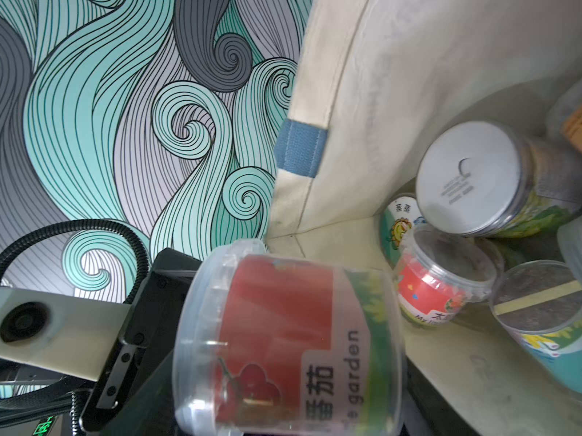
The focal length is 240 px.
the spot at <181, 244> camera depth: 65.0 centimetres
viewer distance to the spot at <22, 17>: 45.2 centimetres
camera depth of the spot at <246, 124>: 63.7 centimetres
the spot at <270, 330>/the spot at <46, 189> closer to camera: The spot at <270, 330>
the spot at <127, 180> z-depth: 57.2 centimetres
